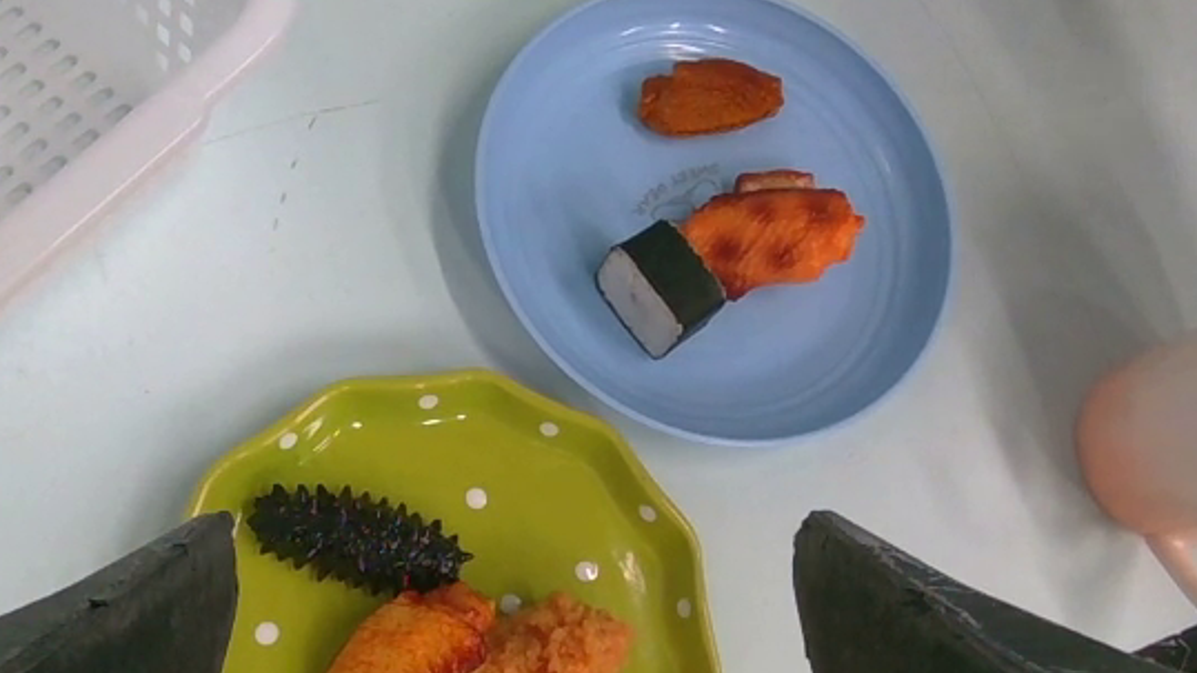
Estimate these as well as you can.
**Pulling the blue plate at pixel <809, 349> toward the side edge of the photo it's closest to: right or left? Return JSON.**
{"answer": "right"}

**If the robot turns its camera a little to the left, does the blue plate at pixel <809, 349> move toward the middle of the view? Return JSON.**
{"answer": "no"}

